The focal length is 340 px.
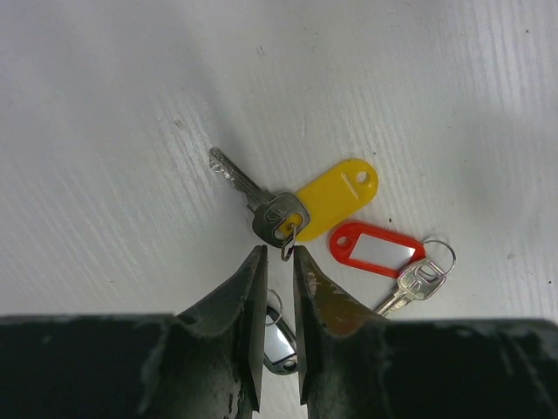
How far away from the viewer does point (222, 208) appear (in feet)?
0.494

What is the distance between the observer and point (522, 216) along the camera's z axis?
0.531ft

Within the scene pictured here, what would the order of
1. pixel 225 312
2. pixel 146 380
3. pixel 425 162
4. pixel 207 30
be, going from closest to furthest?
1. pixel 146 380
2. pixel 225 312
3. pixel 207 30
4. pixel 425 162

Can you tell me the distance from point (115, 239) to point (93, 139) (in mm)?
45

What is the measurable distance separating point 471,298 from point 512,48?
0.118 meters

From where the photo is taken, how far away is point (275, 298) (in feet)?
0.550

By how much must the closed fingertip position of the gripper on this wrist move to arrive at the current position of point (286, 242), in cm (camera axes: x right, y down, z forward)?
(0.3, -0.4, 0.4)

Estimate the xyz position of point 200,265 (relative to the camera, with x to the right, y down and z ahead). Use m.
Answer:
(-0.039, 0.027, 0.159)

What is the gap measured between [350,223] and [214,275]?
69 mm

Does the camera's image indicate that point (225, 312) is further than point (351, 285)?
No

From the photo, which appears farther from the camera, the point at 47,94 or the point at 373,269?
the point at 373,269

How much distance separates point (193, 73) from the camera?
132 millimetres

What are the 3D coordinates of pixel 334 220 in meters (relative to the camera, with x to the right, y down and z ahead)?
(0.023, 0.005, 0.154)

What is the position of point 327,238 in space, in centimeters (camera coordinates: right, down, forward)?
(2.0, 1.4, 15.9)

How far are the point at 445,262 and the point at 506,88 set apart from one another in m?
0.082

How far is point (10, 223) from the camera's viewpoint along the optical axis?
0.146 m

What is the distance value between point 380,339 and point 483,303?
0.177 meters

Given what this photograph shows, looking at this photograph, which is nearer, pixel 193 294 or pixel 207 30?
pixel 207 30

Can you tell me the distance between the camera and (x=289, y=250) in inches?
6.21

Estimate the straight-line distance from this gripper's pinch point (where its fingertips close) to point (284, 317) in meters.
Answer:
0.042

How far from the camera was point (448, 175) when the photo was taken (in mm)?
153

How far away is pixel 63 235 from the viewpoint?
0.491ft

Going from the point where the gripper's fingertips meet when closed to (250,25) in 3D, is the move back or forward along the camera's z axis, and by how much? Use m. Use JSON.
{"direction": "back", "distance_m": 0.021}

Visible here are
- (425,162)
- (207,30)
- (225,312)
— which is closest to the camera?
(225,312)

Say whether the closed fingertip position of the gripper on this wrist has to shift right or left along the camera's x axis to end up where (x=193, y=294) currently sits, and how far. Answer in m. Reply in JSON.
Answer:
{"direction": "left", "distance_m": 0.042}

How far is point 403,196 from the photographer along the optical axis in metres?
0.154

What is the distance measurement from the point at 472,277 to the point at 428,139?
77 millimetres
